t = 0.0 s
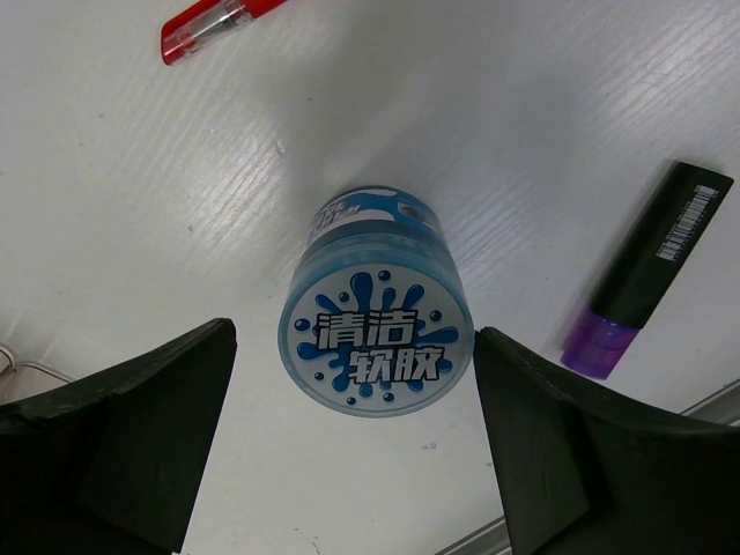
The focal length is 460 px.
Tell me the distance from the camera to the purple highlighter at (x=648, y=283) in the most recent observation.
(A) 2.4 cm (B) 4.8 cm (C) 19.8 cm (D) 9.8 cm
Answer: C
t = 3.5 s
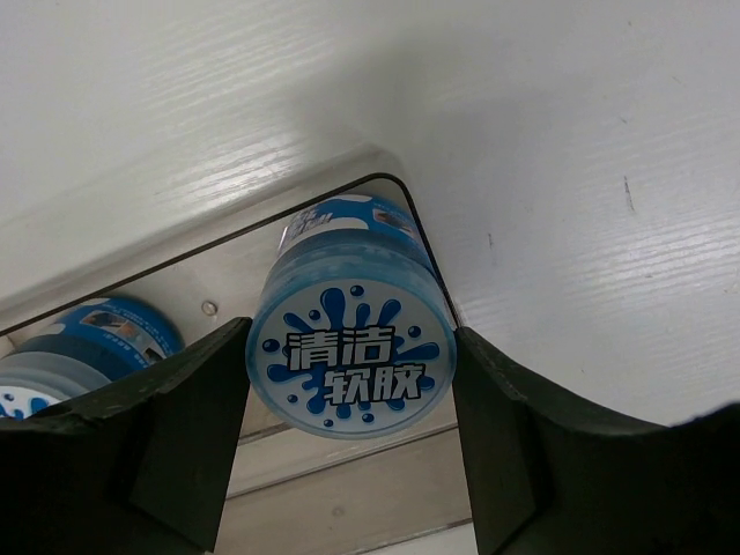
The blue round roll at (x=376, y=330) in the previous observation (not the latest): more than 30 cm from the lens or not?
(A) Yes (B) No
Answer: B
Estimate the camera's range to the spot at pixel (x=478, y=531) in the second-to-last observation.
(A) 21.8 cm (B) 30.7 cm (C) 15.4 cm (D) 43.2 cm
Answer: B
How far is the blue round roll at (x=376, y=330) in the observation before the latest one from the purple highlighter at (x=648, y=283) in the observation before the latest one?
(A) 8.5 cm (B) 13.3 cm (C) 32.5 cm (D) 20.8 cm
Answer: B
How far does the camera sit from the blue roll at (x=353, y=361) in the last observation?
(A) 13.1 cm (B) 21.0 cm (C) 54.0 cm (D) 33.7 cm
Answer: A
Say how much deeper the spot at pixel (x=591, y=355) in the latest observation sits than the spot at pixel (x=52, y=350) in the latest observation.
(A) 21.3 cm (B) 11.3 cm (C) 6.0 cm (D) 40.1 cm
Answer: C
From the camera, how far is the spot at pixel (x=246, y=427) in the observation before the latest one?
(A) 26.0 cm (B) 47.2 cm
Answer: A
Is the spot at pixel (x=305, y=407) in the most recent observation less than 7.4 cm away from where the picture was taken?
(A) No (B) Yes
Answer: A
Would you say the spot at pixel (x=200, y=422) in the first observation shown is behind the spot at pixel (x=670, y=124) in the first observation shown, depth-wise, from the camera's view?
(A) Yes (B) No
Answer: B
